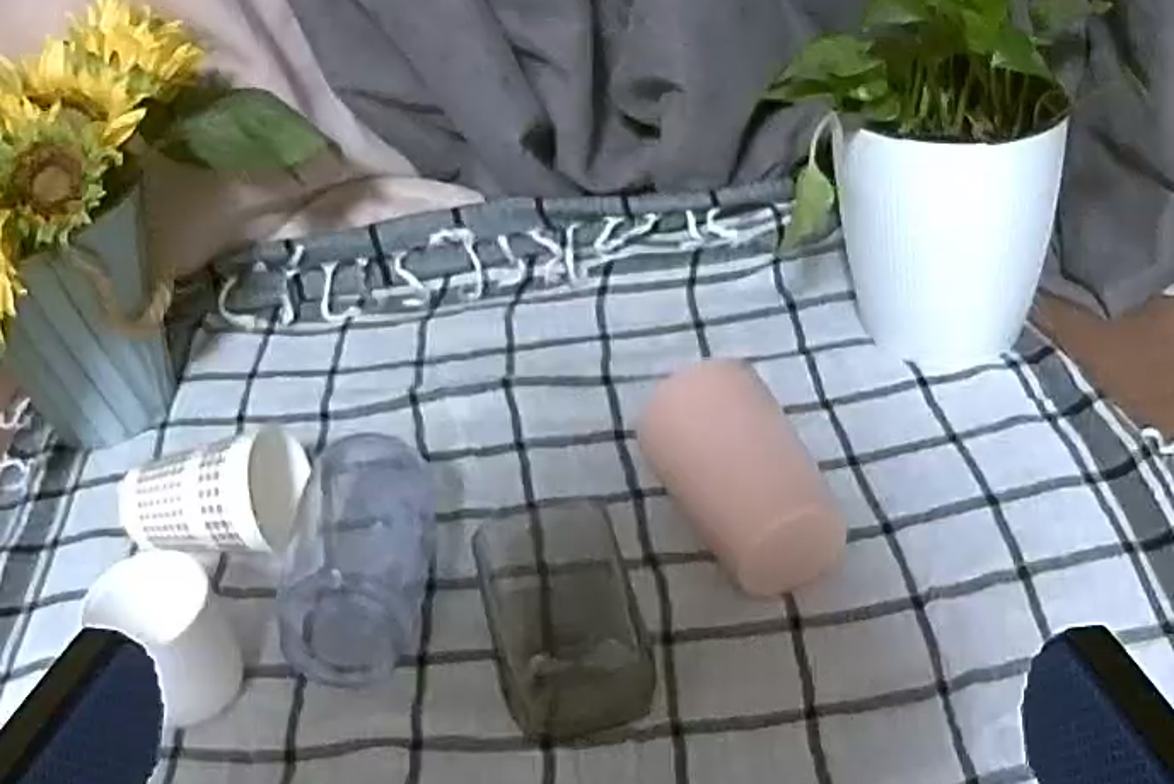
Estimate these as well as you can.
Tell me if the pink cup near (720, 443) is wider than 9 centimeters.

no

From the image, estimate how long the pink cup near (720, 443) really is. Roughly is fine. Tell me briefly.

I'd put the pink cup near (720, 443) at 12 centimeters.

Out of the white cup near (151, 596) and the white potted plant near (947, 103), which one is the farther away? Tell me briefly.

The white potted plant, I'd say.

